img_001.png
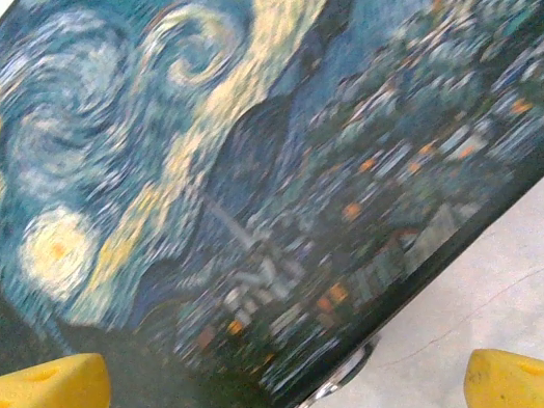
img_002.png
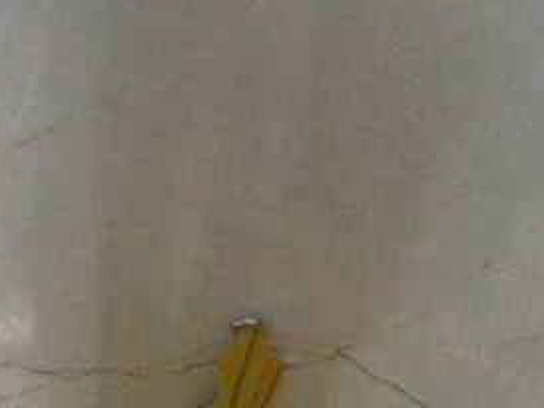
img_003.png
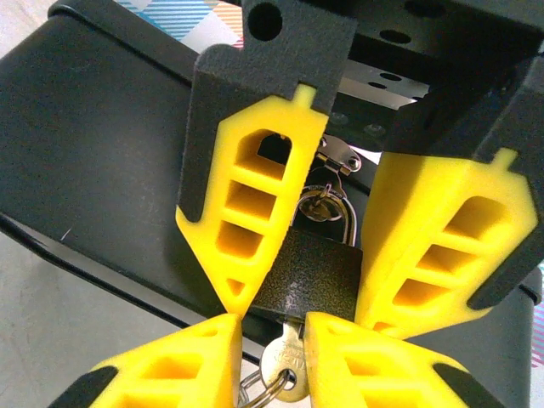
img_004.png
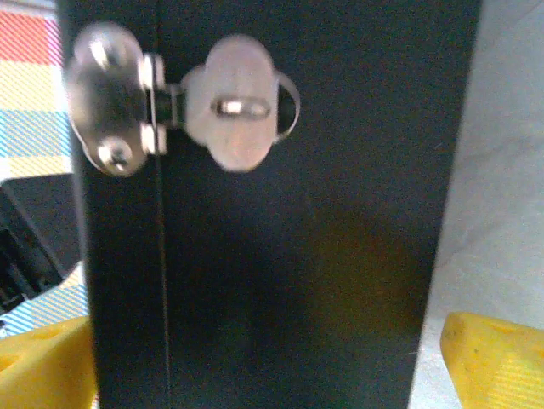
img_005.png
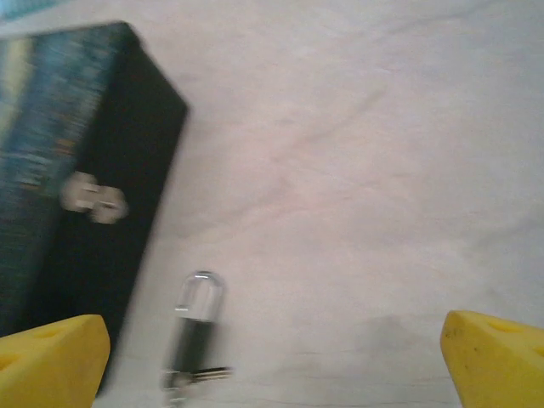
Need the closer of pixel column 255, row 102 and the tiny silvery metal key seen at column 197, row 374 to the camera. It looks like the tiny silvery metal key seen at column 197, row 374 is nearer.
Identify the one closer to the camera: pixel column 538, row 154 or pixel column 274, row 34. Pixel column 538, row 154 is closest.
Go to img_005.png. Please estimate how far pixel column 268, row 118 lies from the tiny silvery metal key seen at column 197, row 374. They're about 7.4 inches apart.
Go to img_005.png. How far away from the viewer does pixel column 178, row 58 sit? About 12.6 inches from the camera.
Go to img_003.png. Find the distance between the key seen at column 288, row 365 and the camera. I'd estimate 3.7 inches.
